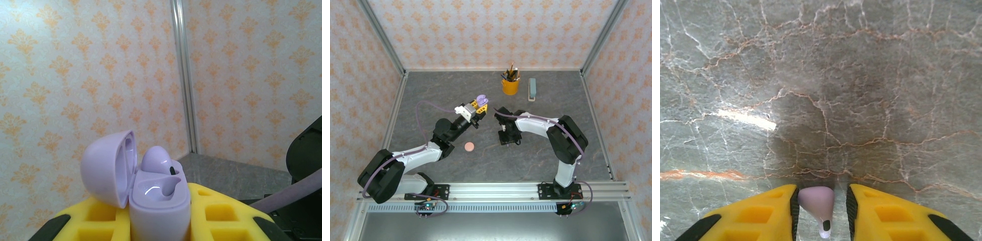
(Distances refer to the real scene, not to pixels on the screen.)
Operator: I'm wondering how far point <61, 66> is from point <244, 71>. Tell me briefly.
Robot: Best guess: 58.0 cm.
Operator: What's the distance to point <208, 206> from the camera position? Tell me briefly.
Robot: It's roughly 6.6 cm from the lens.
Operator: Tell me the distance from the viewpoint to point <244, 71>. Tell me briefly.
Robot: 68.4 cm, roughly.
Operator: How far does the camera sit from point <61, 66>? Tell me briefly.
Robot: Roughly 52.0 cm.
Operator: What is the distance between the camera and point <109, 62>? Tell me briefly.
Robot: Maybe 61.7 cm.
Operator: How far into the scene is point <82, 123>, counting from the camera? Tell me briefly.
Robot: I'd estimate 56.7 cm.
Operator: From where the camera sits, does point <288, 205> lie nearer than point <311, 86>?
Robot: yes
